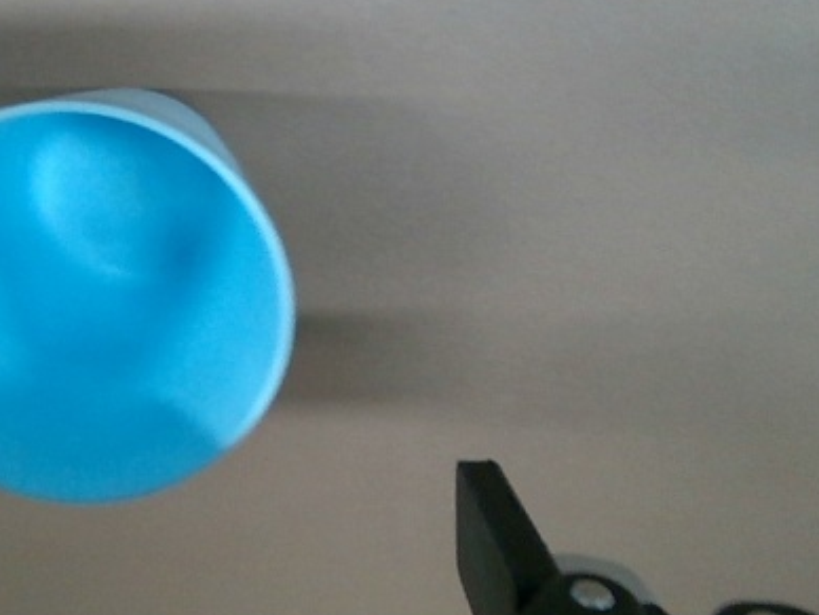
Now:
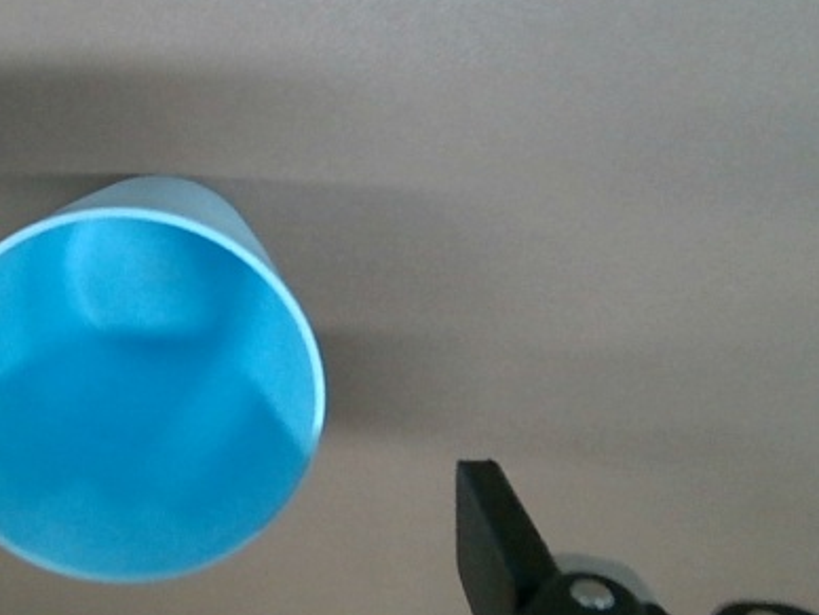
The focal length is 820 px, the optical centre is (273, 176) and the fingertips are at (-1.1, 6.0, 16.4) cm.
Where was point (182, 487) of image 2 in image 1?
[148, 408]
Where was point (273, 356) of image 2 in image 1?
[247, 286]
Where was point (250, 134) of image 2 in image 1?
[240, 81]
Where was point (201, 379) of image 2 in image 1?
[177, 309]
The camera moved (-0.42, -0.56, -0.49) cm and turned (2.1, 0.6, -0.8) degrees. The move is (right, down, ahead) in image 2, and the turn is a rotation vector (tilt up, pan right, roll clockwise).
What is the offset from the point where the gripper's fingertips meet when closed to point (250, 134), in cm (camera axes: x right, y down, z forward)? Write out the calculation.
Same point in image 1: (240, 81)
Lens distortion: small
Without the rotation = (240, 81) rotated by (-2.1, -0.6, 0.8) degrees = (233, 111)
Disparity in y = 111 - 134 = -23 px
Pixels from centre = 111 - 176 = -65 px
Depth = (focal length * move down - pixels from centre * move ahead) / disparity = (820 * (-0.56) - (-65) * (-0.49)) / (-23) = (-459.2 - 31.85) / (-23) = -491.05 / (-23) = 21.4 cm
Right of the camera = (x - centre x) * depth / focal length = (250 - 273) * 21.4 / 820 = -0.6 cm
Down from the camera = (y - centre y) * depth / focal length = (134 - 176) * 21.4 / 820 = -1.1 cm
From the fingertips = (right, down, depth) - fingertips = (-0.6, -1.1, 21.4) - (-1.1, 6.0, 16.4) = (0.5, -7.1, 5.0) cm
Would the fingertips close on that exact spot? no
